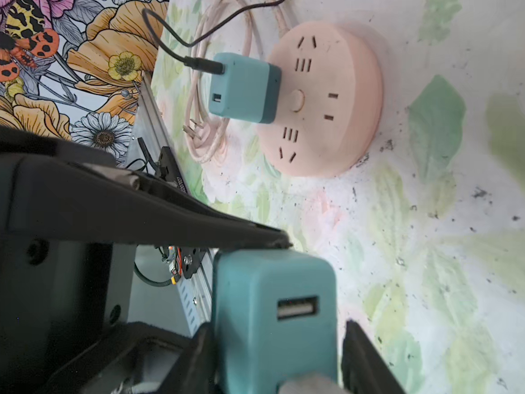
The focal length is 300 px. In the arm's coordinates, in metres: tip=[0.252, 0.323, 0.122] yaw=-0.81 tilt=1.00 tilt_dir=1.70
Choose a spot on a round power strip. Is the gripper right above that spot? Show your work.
Round power strip: pixel (318, 136)
Going straight down, the gripper lands at: (281, 334)
Error right in the image ≈ -0.060 m (measured in the arm's xy plane; from this camera angle, the point appears right of the landing spot)
Error up in the image ≈ 0.072 m
Image right, in the arm's axes = (cos(yaw), sin(yaw)) = (cos(-0.81), sin(-0.81)) = (0.689, -0.724)
Image up, in the arm's axes = (-sin(yaw), cos(yaw)) = (0.724, 0.689)
Move = error right × image right + error up × image up = -0.060 × (0.689, -0.724) + 0.072 × (0.724, 0.689) = (0.011, 0.093) m
Target = tip + move = (0.252, 0.323) + (0.011, 0.093) = (0.263, 0.416) m
Distance to move = √(0.011² + 0.093²) = 0.094 m
Lined up (within 0.02 m)? 0.094 ≥ 0.02, so no
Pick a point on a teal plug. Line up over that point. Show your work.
Teal plug: pixel (244, 90)
Going straight down, the gripper lands at: (281, 334)
Error right in the image ≈ -0.099 m
Error up in the image ≈ 0.103 m
Image right, in the arm's axes = (cos(yaw), sin(yaw)) = (cos(-0.81), sin(-0.81)) = (0.689, -0.724)
Image up, in the arm's axes = (-sin(yaw), cos(yaw)) = (0.724, 0.689)
Move = error right × image right + error up × image up = -0.099 × (0.689, -0.724) + 0.103 × (0.724, 0.689) = (0.006, 0.143) m
Target = tip + move = (0.252, 0.323) + (0.006, 0.143) = (0.258, 0.466) m
Distance to move = √(0.006² + 0.143²) = 0.143 m
Already lined up (within 0.02 m)? 0.143 ≥ 0.02, so no
